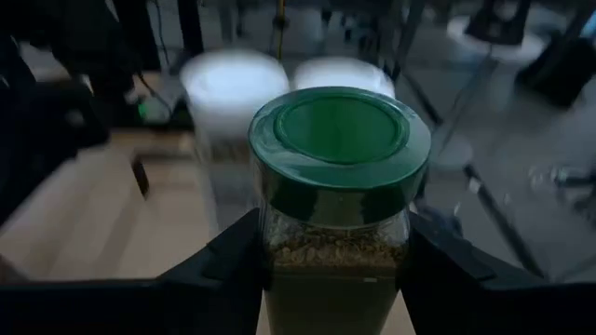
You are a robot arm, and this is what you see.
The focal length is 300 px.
The surface at (546, 22) — depth in cm? A rough figure will do. 222
What distance is there between the surface at (255, 225) and the green cap seen at (339, 140) in cm? A rough figure will do. 4
Say whether the surface at (550, 111) sits closer to the lens than the green cap seen at (339, 140) does. Reply YES or NO. NO
Any idea how far the surface at (166, 234) is from the surface at (378, 139) in cm? A rough figure will do. 36
